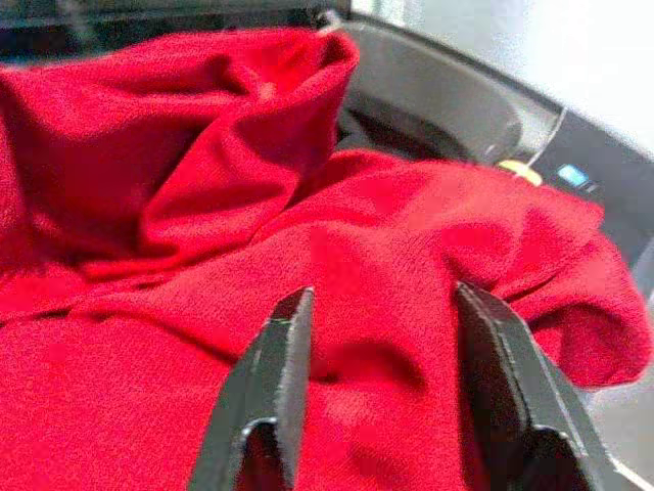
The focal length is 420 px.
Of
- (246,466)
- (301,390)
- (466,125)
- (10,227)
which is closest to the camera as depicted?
(246,466)

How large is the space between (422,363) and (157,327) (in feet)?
0.231

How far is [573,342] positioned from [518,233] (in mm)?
34

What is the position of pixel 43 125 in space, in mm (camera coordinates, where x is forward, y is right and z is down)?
(136, -95, -39)

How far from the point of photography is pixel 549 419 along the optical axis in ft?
0.212

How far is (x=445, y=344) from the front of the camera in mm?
90

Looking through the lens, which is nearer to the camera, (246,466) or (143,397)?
(246,466)

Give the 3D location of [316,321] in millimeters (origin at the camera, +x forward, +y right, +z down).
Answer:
(104, -4, 19)

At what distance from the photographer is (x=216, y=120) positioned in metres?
0.156

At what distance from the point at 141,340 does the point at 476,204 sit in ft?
0.319

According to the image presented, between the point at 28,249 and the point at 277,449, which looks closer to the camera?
the point at 277,449

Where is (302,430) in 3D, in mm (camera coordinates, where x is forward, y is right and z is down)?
(86, -6, 38)

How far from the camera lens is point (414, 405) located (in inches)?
3.34

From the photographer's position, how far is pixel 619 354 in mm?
110

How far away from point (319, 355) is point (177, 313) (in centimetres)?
4.1

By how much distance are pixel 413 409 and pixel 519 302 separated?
0.042 metres

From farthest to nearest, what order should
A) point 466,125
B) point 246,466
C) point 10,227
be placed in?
point 466,125
point 10,227
point 246,466

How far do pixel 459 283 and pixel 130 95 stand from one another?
136 mm

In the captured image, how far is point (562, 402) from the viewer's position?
0.067 metres

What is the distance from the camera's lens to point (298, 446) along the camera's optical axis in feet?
0.266

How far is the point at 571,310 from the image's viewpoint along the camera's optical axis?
0.352 ft

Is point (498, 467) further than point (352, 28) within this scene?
No

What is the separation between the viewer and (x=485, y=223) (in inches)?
4.19
